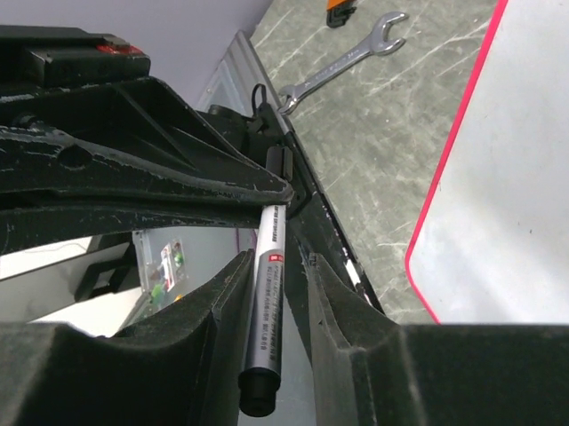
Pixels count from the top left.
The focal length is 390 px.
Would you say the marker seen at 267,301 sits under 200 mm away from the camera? Yes
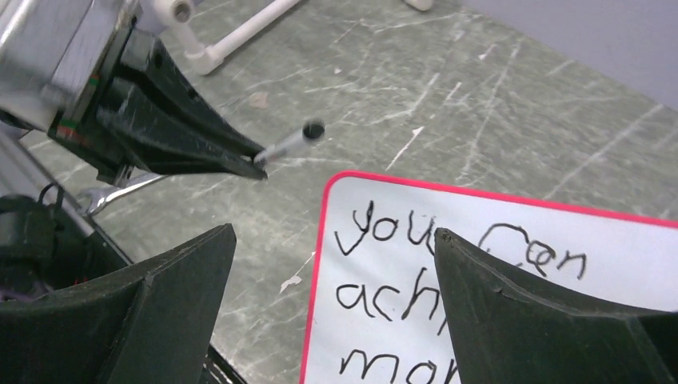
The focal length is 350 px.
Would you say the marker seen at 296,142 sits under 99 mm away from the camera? No
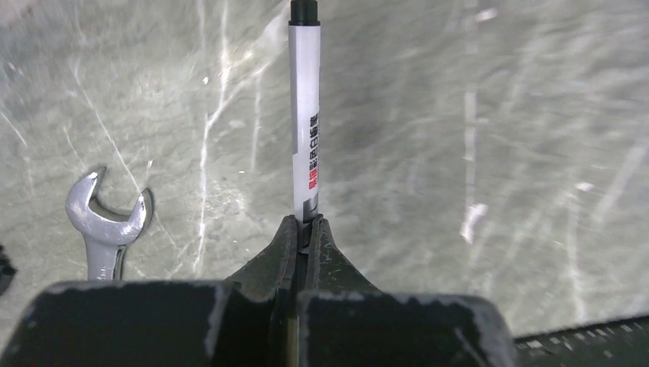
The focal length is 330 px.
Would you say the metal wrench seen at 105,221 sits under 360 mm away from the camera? Yes
